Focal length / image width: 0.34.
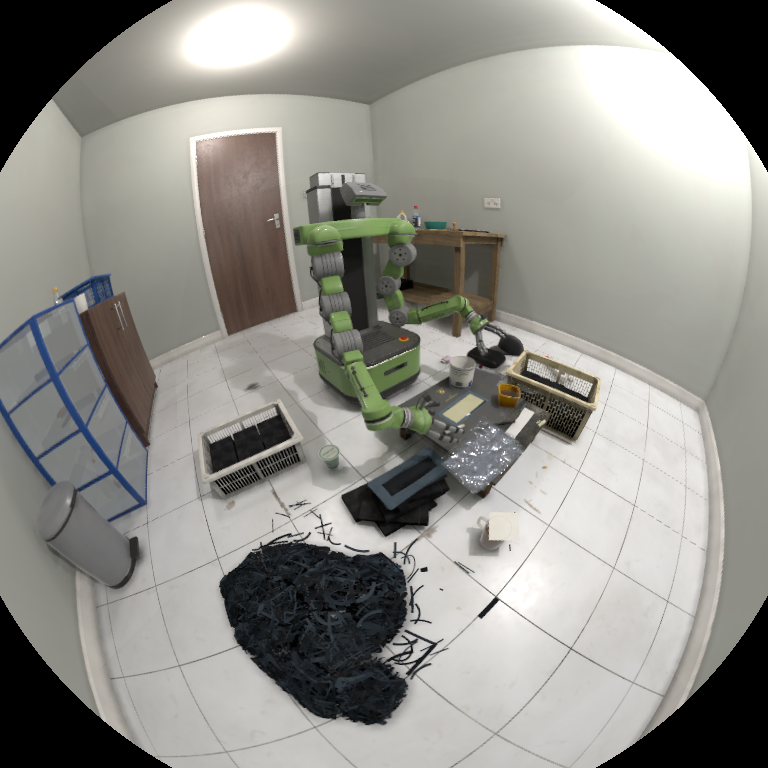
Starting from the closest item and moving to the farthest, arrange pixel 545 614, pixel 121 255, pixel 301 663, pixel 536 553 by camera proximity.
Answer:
pixel 301 663 < pixel 545 614 < pixel 536 553 < pixel 121 255

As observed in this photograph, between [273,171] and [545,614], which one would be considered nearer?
[545,614]

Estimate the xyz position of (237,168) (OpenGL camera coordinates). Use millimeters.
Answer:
(-1334, 1962, -1571)

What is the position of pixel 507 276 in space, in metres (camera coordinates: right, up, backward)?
(1.013, 0.881, -1.883)

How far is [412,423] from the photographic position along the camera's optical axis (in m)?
0.742

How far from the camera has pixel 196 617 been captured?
417mm

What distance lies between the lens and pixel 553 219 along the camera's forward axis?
135.4cm

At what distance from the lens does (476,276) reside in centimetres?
212.0

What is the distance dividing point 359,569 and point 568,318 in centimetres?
203.0

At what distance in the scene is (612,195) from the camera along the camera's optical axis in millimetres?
920

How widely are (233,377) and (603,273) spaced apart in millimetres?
2619

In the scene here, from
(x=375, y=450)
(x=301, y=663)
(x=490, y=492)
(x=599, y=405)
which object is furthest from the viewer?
(x=599, y=405)

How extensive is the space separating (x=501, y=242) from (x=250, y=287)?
228.6 centimetres

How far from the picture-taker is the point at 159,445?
3.394 ft

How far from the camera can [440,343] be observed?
1788 millimetres

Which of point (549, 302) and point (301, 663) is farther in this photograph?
point (549, 302)

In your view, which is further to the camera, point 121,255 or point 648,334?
point 121,255

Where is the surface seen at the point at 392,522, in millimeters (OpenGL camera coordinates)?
(26, -418, -723)

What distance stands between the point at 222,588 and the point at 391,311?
1.315 meters

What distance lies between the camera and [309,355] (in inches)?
69.07

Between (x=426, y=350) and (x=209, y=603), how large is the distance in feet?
5.630

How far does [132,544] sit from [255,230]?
2.532 meters

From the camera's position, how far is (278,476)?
915 millimetres
